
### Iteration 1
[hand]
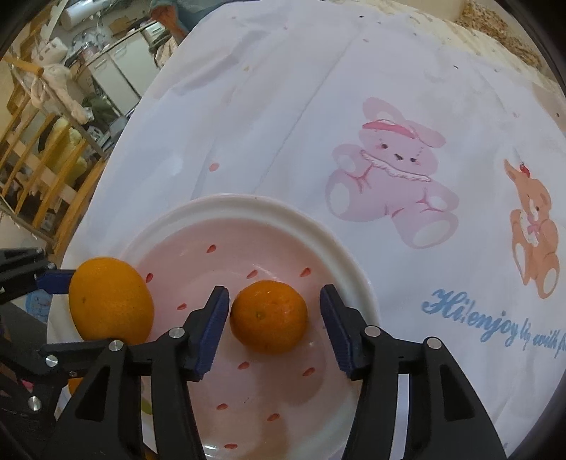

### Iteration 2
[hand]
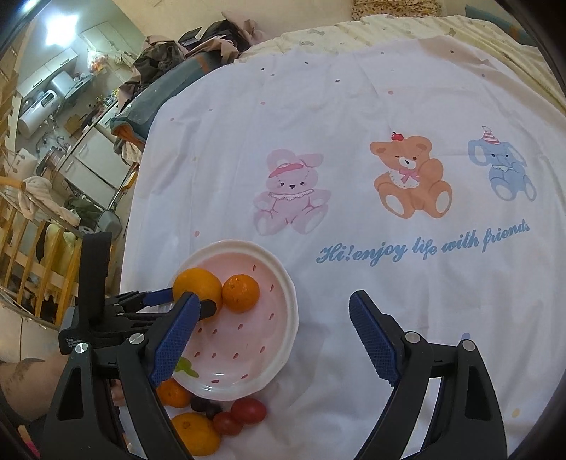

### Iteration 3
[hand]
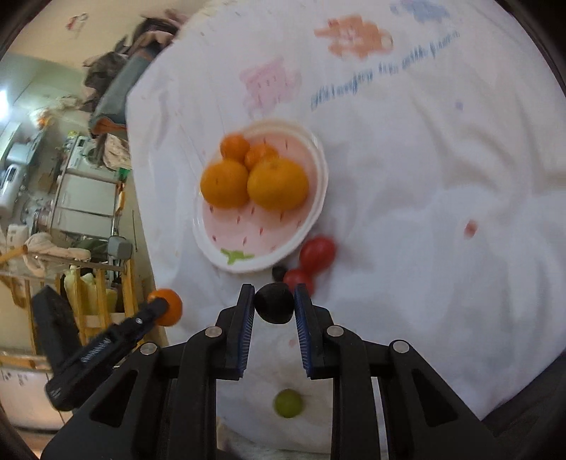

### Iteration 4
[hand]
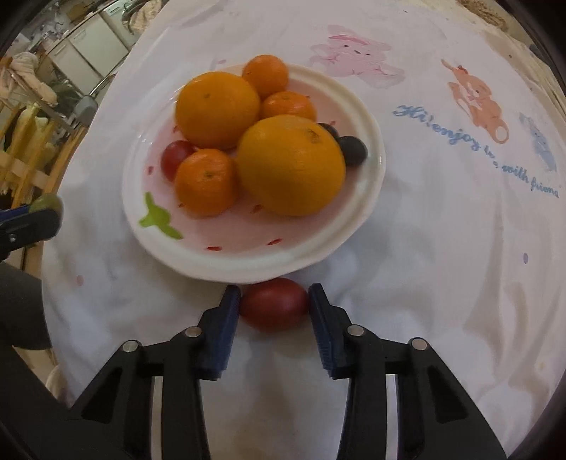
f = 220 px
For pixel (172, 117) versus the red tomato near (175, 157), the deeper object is pixel (172, 117).
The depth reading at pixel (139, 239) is 122 mm.
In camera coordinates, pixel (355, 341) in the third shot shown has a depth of 71 mm.
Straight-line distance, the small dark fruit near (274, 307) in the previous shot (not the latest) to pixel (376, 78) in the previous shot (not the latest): 274 mm.
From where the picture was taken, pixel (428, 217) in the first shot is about 126 mm away.
